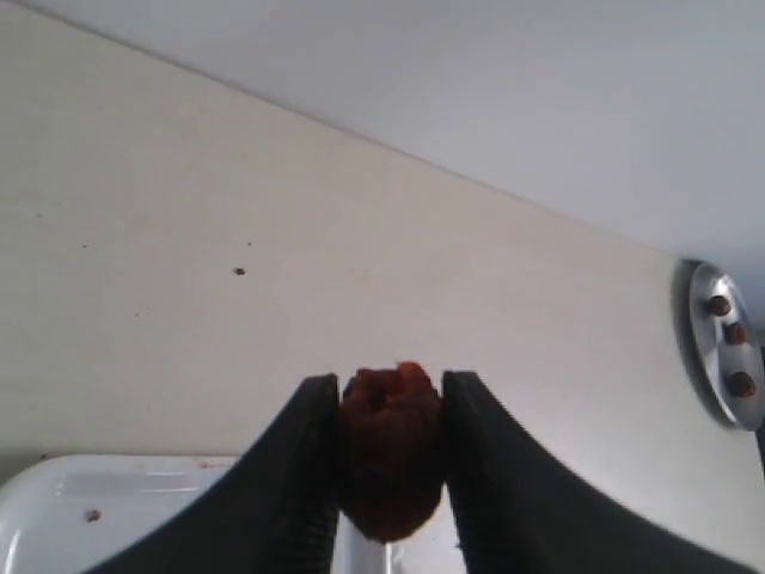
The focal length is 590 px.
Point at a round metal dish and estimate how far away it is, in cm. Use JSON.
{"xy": [723, 358], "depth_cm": 76.0}
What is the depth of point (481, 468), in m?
0.08
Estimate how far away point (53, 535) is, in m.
0.23
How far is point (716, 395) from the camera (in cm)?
68.7
